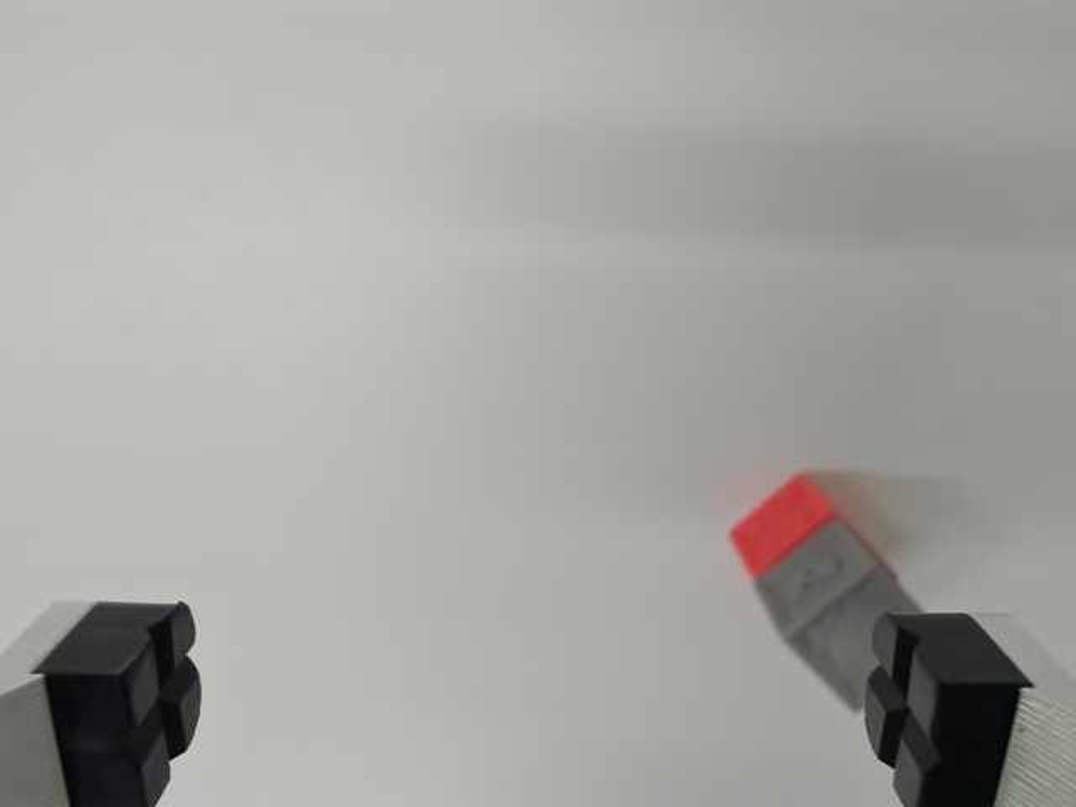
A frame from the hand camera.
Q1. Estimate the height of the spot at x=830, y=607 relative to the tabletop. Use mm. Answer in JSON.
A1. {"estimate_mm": 105}

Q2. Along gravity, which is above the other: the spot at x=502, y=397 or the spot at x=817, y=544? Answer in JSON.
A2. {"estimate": "spot at x=817, y=544"}

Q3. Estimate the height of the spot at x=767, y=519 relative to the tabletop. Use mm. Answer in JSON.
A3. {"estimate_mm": 16}

